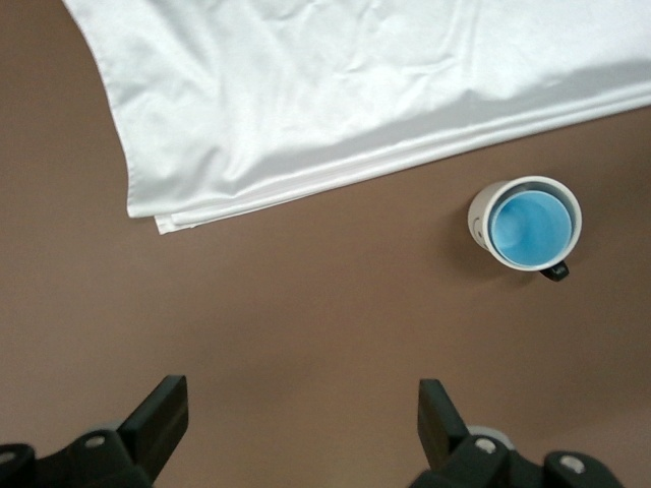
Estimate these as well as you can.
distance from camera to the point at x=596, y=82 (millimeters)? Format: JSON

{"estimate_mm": 432}

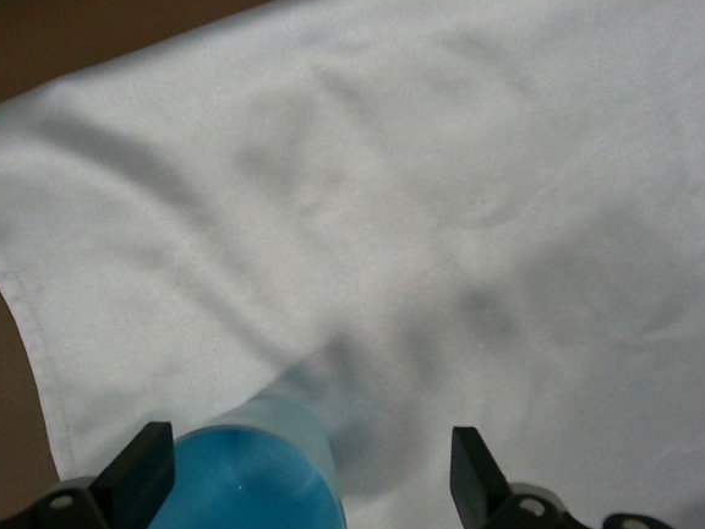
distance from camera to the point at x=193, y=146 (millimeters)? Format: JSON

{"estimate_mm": 242}

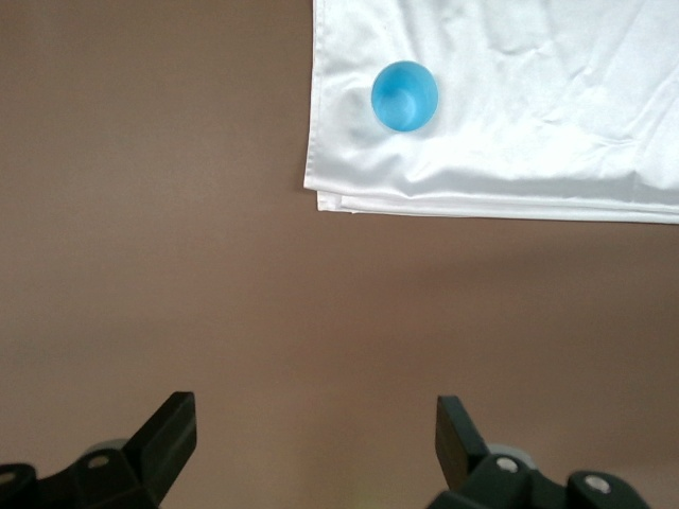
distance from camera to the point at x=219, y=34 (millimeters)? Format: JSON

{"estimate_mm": 518}

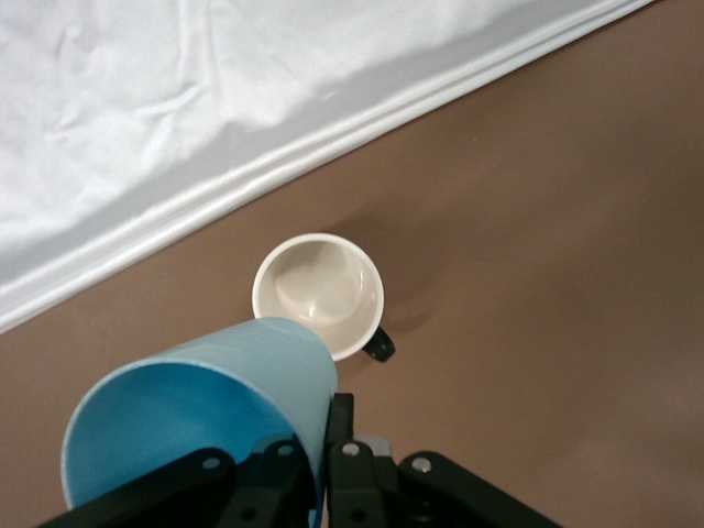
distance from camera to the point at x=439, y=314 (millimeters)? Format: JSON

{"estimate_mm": 397}

